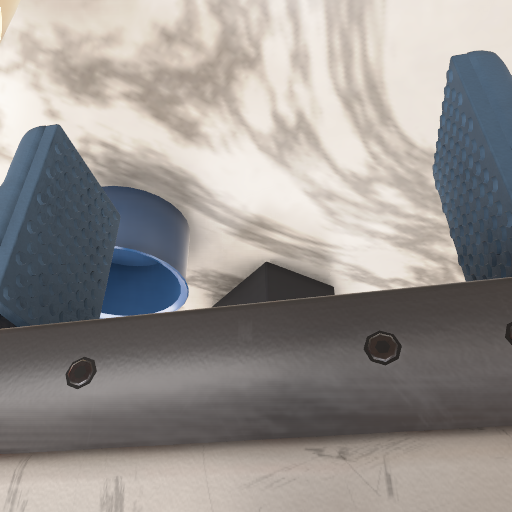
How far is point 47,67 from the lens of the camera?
261 millimetres

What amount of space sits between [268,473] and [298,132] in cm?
26.7

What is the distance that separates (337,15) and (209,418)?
0.232 meters

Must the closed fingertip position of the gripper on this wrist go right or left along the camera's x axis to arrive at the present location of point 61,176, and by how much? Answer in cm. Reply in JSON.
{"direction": "left", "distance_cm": 4.9}

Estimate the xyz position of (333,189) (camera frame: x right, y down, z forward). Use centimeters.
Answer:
(5.6, -4.8, 34.3)

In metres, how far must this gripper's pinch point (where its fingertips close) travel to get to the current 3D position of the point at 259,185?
0.212

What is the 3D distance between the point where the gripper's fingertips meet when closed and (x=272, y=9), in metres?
0.144

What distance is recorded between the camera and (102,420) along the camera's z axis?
0.064 metres

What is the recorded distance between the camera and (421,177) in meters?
0.334

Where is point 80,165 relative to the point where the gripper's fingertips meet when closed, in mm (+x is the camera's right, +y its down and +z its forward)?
(-48, 4, 0)

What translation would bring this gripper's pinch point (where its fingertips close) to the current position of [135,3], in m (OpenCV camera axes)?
(-0.060, -0.096, 0.105)

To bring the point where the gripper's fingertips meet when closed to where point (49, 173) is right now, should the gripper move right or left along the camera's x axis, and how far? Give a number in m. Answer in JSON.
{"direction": "left", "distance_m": 0.049}

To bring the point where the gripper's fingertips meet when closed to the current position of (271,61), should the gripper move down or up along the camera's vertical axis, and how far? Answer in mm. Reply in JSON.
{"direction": "up", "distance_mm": 78}

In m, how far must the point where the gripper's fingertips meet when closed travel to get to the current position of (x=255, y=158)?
0.193

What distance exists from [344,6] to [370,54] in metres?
0.032

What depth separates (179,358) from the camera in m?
0.067

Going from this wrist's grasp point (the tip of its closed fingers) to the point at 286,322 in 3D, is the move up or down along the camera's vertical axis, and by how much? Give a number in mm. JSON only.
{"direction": "down", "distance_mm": 38}

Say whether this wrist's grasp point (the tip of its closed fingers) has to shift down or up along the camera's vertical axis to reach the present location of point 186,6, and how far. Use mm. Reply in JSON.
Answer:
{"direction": "up", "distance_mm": 95}

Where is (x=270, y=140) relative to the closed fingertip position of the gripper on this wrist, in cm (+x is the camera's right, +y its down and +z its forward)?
(0.9, -4.6, 17.7)

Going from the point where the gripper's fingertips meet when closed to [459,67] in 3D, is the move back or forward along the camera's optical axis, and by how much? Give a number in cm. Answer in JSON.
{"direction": "back", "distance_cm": 2.6}
